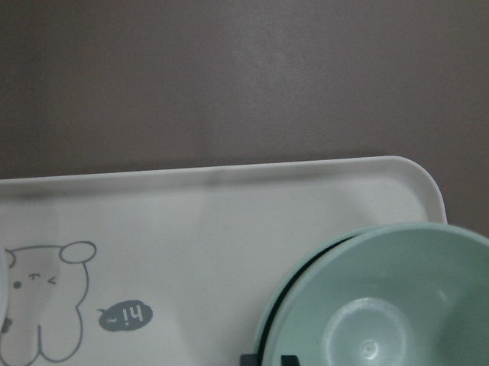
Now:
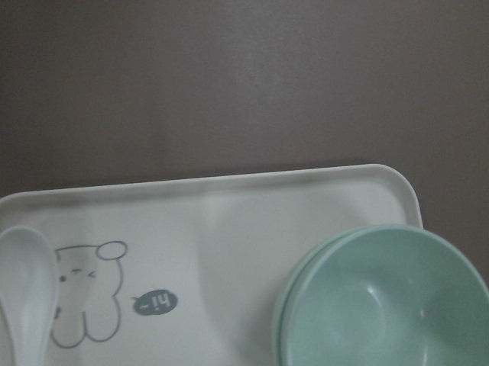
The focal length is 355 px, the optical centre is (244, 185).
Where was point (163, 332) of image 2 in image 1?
[135, 352]
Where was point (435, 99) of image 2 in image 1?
[462, 85]
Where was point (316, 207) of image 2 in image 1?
[323, 205]
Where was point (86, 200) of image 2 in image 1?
[49, 192]
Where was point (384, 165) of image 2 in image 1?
[403, 158]
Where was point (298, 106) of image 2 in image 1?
[302, 89]
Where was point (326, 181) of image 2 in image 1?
[335, 175]
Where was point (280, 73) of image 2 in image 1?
[281, 52]
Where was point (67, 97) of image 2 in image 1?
[34, 74]
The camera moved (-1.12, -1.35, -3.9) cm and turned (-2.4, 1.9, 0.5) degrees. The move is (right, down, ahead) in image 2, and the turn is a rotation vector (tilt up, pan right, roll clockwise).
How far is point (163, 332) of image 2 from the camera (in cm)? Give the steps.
Match in image 1: (135, 352)
Lens distortion: small
With the camera's turn undone = (135, 352) rotated by (2.4, -1.9, -0.5) degrees = (126, 337)
Disparity in x = 126 - 163 = -37 px
Pixels from centre = 126 - 244 = -118 px
Depth = (focal length × move right - pixels from centre × move ahead) / disparity = (355 × (-1.12) - (-118) × (-3.9)) / (-37) = (-397.6 - 460.2) / (-37) = -857.8 / (-37) = 23.2 cm
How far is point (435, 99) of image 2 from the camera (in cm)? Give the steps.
Match in image 1: (462, 85)
Lens distortion: small
With the camera's turn undone = (462, 85) rotated by (2.4, -1.9, -0.5) degrees = (448, 69)
Disparity in y = 69 - 99 = -30 px
Pixels from centre = 69 - 185 = -116 px
Depth = (focal length × move down - pixels from centre × move ahead) / disparity = (355 × (-1.35) - (-116) × (-3.9)) / (-30) = (-479.25 - 452.4) / (-30) = -931.65 / (-30) = 31.1 cm
